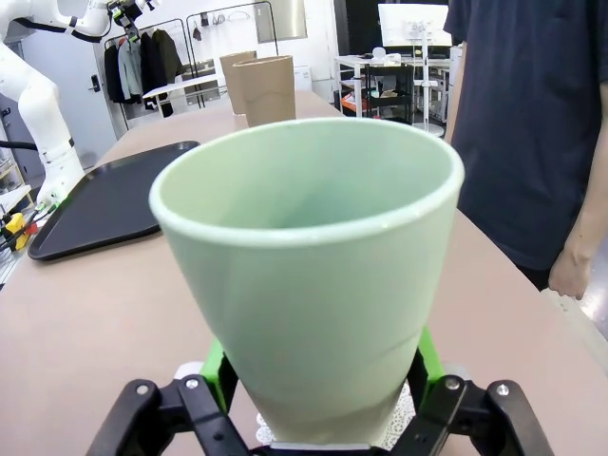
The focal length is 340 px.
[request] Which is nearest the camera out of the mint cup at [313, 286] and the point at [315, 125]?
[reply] The mint cup at [313, 286] is closest.
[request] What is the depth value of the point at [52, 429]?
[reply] Around 173 millimetres.
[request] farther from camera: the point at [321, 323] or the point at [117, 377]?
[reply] Looks like the point at [117, 377].
